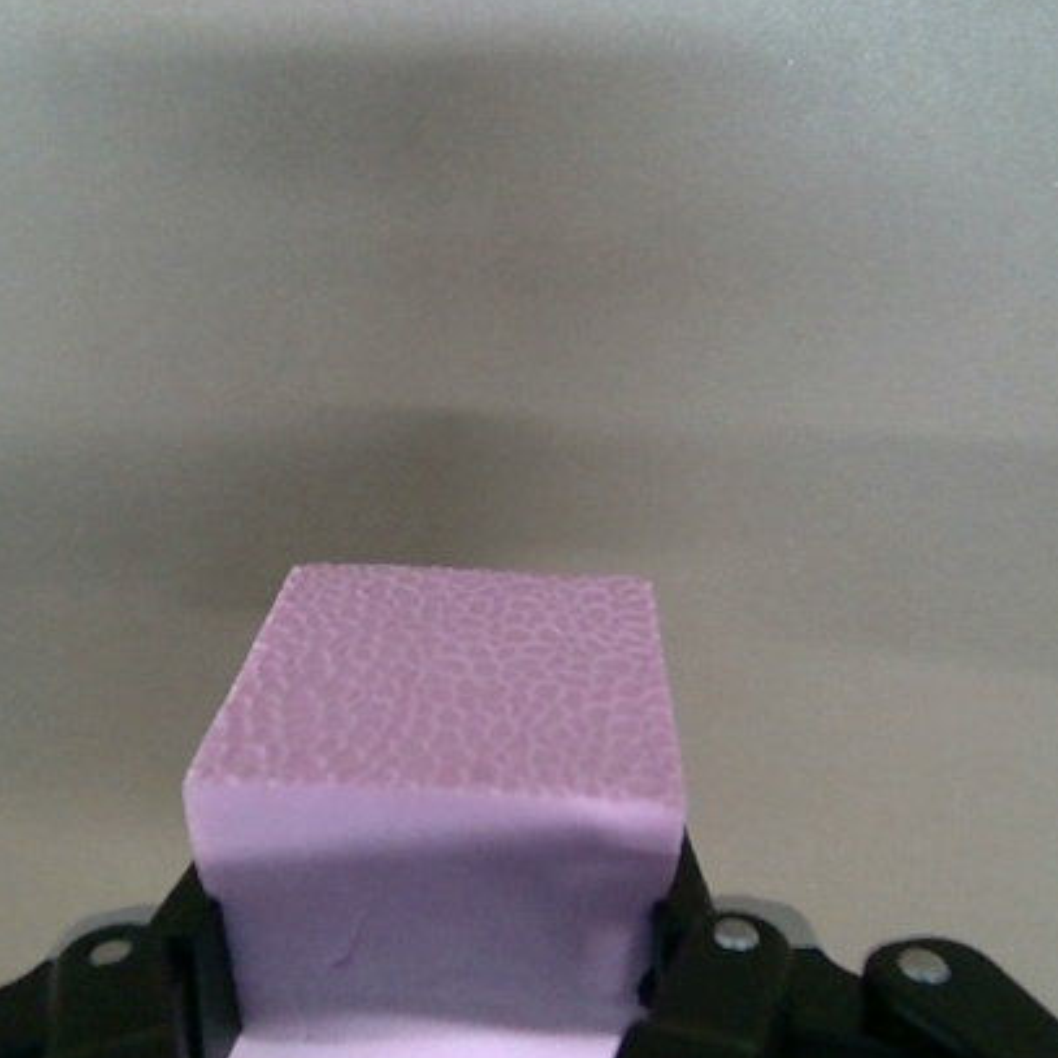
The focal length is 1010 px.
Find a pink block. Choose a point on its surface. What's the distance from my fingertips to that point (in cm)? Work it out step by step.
Where the fingertips would meet: at (454, 835), depth: about 16.4 cm
Pink block: at (438, 809), depth: about 11.8 cm
Ahead = object depth - fingertip depth = 11.8 - 16.4 = -4.6 cm
Right of the fingertips: about 0.1 cm
Down from the fingertips: about -2.0 cm
Total distance = sqrt(ahead^2 + right^2 + down^2) = sqrt((-4.6)^2 + 0.1^2 + (-2.0)^2) = 5.0 cm
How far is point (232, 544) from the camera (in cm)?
30.8
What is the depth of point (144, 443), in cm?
29.8
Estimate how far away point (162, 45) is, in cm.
25.2
